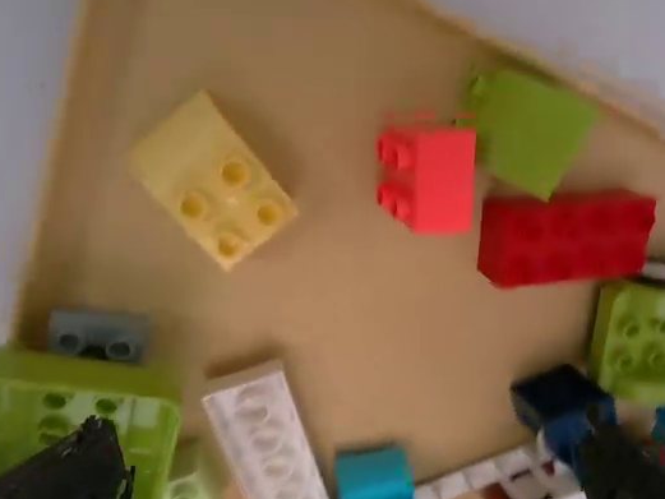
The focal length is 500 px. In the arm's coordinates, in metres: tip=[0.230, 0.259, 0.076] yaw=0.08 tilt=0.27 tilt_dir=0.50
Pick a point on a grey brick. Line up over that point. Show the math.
Grey brick: at (98, 336)
Where the gripper would land: (279, 269)
Offset right in the picture ≈ -0.064 m
Offset up in the picture ≈ -0.015 m
Picture right, in the arm's axes = (cos(yaw), sin(yaw)) = (cos(0.08), sin(0.08)) = (0.997, 0.080)
Picture up, in the arm's axes = (-sin(yaw), cos(yaw)) = (-0.080, 0.997)
Move = offset right * picture right + offset up * picture up = -0.064 * (0.997, 0.080) + (-0.015) * (-0.080, 0.997) = (-0.063, -0.020) m
Target = tip + move = (0.230, 0.259) + (-0.063, -0.020) = (0.167, 0.239) m
Distance to move = sqrt((-0.063)^2 + (-0.020)^2) = 0.066 m
Lined up before the move (within 0.02 m)? 0.066 >= 0.02, so no
